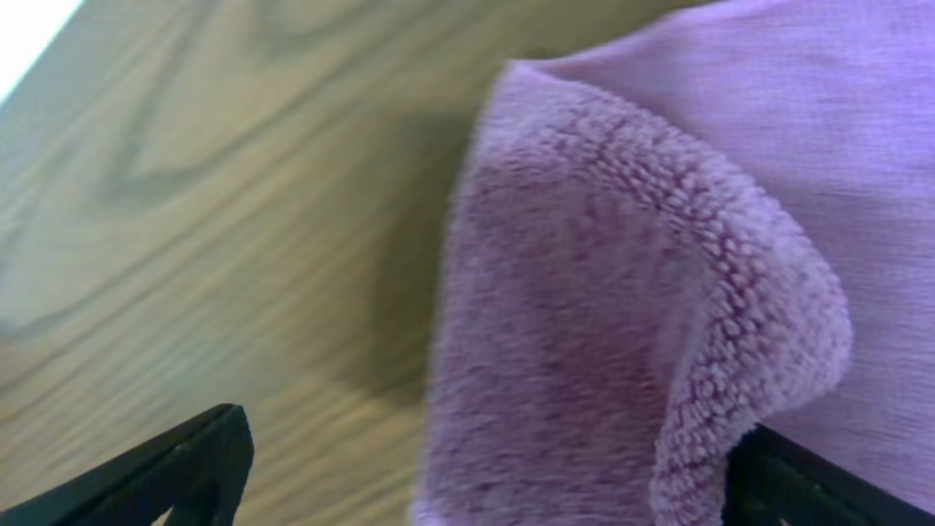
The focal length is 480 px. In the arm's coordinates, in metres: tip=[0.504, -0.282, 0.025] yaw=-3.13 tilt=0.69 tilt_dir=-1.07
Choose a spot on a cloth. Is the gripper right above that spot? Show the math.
Cloth: at (576, 363)
Going straight down, the gripper lands at: (501, 413)
Gap right in the picture ≈ 0.018 m
Gap up in the picture ≈ 0.014 m
Picture right, in the arm's axes = (cos(yaw), sin(yaw)) = (cos(-3.13), sin(-3.13)) = (-1.000, -0.012)
Picture up, in the arm's axes = (-sin(yaw), cos(yaw)) = (0.012, -1.000)
Move = gap right × picture right + gap up × picture up = 0.018 × (-1.000, -0.012) + 0.014 × (0.012, -1.000) = (-0.018, -0.014) m
Target = tip + move = (0.504, -0.282) + (-0.018, -0.014) = (0.486, -0.296) m
Distance to move = √((-0.018)² + (-0.014)²) = 0.023 m
Lined up (within 0.02 m)? 0.023 ≥ 0.02, so no
